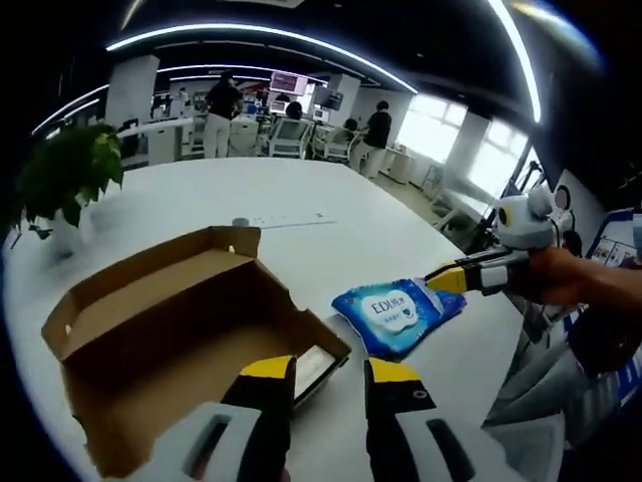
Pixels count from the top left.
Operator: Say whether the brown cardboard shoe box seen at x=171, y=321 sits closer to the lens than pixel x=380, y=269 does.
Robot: yes
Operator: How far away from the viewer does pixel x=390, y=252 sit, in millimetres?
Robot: About 519 millimetres from the camera.
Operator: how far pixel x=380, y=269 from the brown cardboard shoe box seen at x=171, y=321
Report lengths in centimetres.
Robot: The distance is about 39.7 centimetres.
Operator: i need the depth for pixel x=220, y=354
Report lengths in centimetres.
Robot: That's 21.9 centimetres.
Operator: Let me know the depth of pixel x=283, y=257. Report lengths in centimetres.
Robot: I'd say 39.6 centimetres.
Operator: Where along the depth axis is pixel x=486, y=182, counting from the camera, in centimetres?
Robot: Close to 318.3 centimetres.
